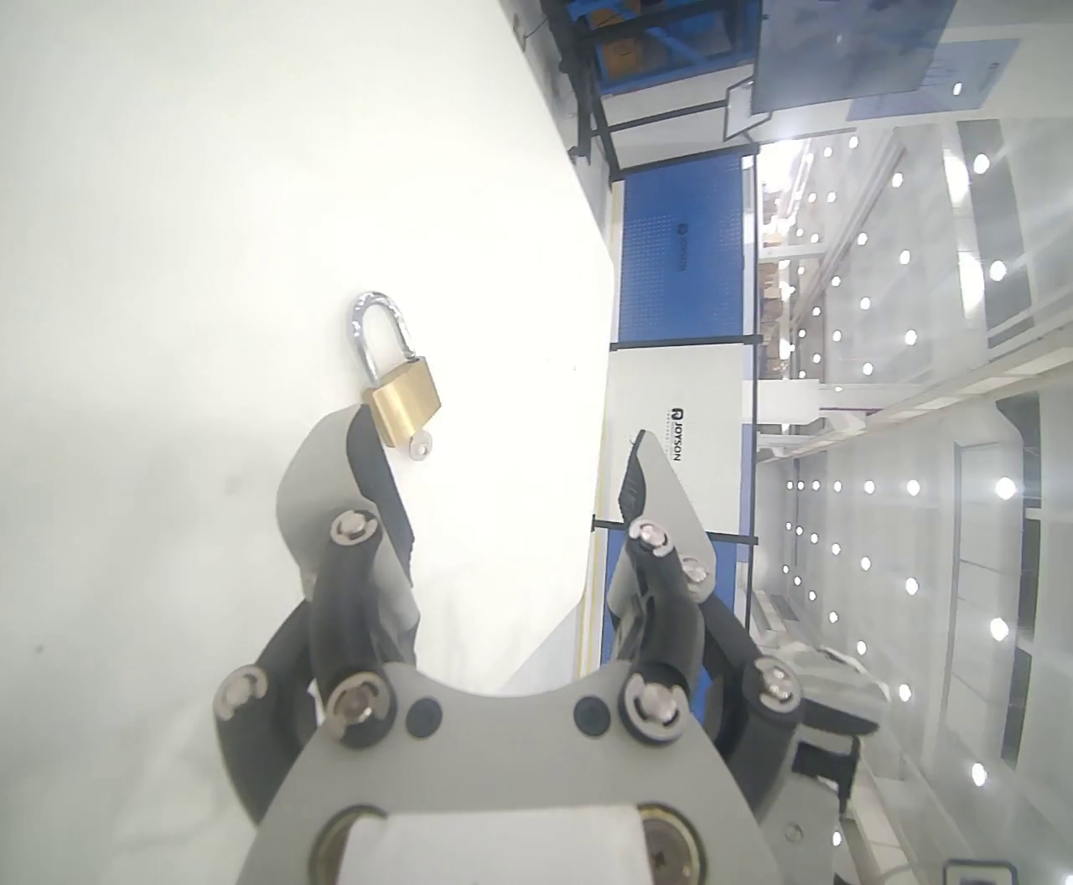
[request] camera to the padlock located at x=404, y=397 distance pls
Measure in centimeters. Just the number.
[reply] 21.8
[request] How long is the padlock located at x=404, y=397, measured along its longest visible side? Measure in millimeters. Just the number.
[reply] 98
